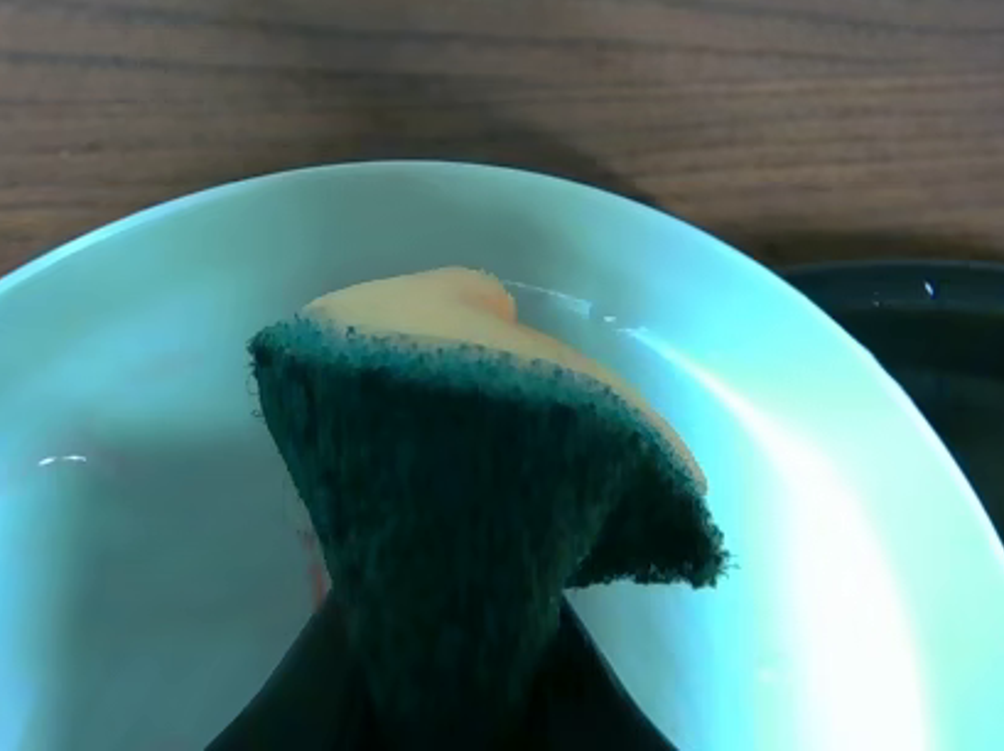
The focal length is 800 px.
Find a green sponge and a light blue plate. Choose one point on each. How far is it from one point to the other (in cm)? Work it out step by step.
Green sponge: pixel (497, 489), depth: about 6.4 cm
Light blue plate: pixel (6, 568), depth: about 12.2 cm
Gap across the image: about 7.7 cm
Depth gap = 12.2 - 6.4 = 5.8 cm
Straight-line distance = sqrt(gap across the image^2 + depth gap^2) = sqrt(7.7^2 + 5.8^2) = 9.6 cm
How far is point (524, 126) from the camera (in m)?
0.172
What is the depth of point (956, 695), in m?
0.118
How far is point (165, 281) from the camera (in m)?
0.125
